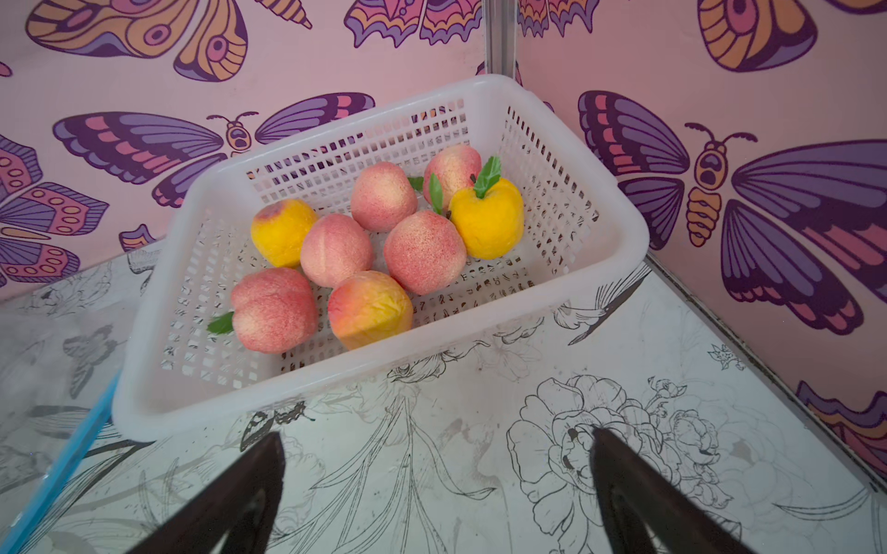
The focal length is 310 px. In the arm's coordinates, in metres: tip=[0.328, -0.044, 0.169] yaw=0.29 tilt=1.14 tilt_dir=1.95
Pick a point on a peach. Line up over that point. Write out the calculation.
Peach: at (423, 245)
Going straight down, the gripper lands at: (483, 499)
Offset right in the image ≈ -0.029 m
Offset up in the image ≈ 0.156 m
Image right, in the arm's axes = (cos(yaw), sin(yaw)) = (cos(0.29), sin(0.29)) = (0.958, 0.286)
Image up, in the arm's axes = (-sin(yaw), cos(yaw)) = (-0.286, 0.958)
Move = offset right × image right + offset up × image up = -0.029 × (0.958, 0.286) + 0.156 × (-0.286, 0.958) = (-0.072, 0.141) m
Goal = tip + move = (0.328, -0.044) + (-0.072, 0.141) = (0.256, 0.097) m
Distance to move = √((-0.072)² + 0.141²) = 0.158 m
Lined up before moving (within 0.02 m)? 0.158 ≥ 0.02, so no
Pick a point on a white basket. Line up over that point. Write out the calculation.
White basket: at (192, 377)
Going straight down, the gripper lands at: (483, 499)
Offset right in the image ≈ -0.200 m
Offset up in the image ≈ 0.065 m
Image right, in the arm's axes = (cos(yaw), sin(yaw)) = (cos(0.29), sin(0.29)) = (0.958, 0.286)
Image up, in the arm's axes = (-sin(yaw), cos(yaw)) = (-0.286, 0.958)
Move = offset right × image right + offset up × image up = -0.200 × (0.958, 0.286) + 0.065 × (-0.286, 0.958) = (-0.210, 0.005) m
Goal = tip + move = (0.328, -0.044) + (-0.210, 0.005) = (0.118, -0.039) m
Distance to move = √((-0.210)² + 0.005²) = 0.210 m
Lined up before moving (within 0.02 m)? 0.210 ≥ 0.02, so no
